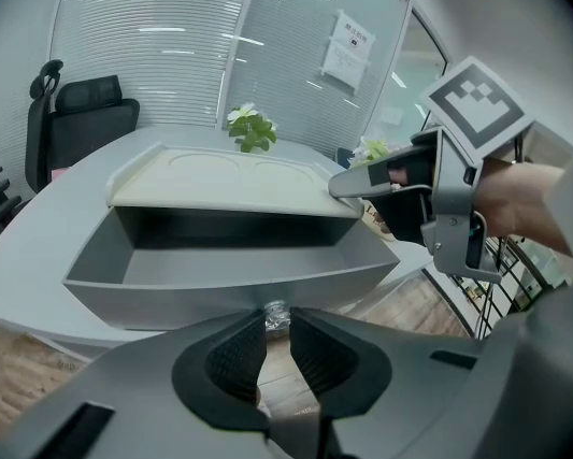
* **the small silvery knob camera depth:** 102 millimetres
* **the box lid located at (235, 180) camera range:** 156 millimetres
